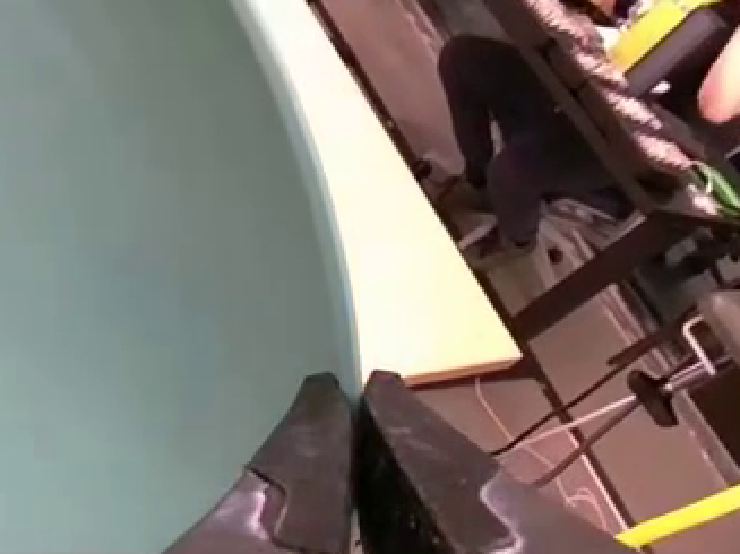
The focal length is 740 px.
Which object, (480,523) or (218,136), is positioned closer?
(480,523)

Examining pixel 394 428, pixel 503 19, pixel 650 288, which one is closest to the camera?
pixel 394 428

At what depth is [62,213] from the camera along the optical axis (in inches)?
5.37

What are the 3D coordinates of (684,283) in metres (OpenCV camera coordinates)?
(1.217, 0.028, 3.022)

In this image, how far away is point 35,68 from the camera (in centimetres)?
12.8

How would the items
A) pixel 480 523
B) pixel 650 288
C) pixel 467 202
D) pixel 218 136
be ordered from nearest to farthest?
pixel 480 523 → pixel 218 136 → pixel 467 202 → pixel 650 288

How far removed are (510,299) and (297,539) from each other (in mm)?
2459

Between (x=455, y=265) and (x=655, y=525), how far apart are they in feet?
1.530

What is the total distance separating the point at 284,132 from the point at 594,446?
2.251m

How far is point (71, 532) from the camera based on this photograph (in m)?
0.143

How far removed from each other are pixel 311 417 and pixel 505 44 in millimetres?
2388

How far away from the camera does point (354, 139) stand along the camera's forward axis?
919 millimetres

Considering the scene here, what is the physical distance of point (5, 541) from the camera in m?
0.144

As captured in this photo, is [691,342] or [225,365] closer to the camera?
[225,365]

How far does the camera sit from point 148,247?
0.132 metres

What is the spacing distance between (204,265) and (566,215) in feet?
7.299

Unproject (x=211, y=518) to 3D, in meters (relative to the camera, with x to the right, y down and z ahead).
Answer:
(-0.014, 0.021, 0.064)

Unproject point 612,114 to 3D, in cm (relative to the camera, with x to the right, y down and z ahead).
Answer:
(42.2, -28.7, 135.7)

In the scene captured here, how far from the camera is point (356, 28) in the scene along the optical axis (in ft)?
10.209

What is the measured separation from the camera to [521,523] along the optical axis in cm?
6.6

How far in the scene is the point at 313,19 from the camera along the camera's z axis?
105.9 cm

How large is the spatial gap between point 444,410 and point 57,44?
1803mm

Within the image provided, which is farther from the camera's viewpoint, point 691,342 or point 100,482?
point 691,342
